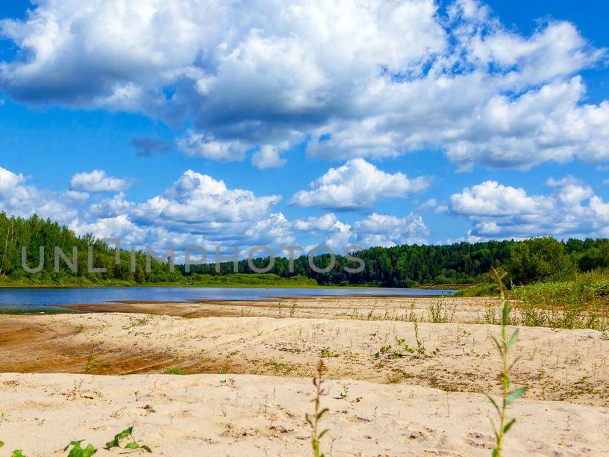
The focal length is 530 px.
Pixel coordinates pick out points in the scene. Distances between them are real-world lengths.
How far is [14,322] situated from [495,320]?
18342mm

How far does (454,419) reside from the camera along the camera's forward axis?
5.96m

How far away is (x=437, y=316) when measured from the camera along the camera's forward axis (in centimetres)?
1740

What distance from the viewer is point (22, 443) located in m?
4.14

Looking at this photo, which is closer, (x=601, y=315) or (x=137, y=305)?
(x=601, y=315)

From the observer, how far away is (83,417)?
16.9ft

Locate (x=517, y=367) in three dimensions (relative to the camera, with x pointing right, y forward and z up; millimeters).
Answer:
(3566, 10150, -2466)

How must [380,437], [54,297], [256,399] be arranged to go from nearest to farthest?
[380,437] → [256,399] → [54,297]

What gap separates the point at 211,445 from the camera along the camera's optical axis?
4.38 metres

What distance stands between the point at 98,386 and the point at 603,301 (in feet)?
73.9

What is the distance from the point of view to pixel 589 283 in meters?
29.9

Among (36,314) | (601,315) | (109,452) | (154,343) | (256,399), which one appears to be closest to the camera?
(109,452)

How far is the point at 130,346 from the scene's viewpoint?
46.6 ft

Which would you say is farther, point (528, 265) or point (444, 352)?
point (528, 265)

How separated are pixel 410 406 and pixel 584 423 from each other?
1.64m

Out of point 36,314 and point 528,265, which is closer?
point 36,314

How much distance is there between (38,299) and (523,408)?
45.1 m

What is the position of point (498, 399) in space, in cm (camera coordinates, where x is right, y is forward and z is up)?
(268, 829, -251)

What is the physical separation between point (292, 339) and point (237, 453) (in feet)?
31.5

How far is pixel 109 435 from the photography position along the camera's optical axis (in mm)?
4454

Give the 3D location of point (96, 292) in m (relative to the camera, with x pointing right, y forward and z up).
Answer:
(-27.16, 64.51, -8.40)

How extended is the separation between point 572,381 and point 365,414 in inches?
180

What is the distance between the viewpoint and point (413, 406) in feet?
21.4
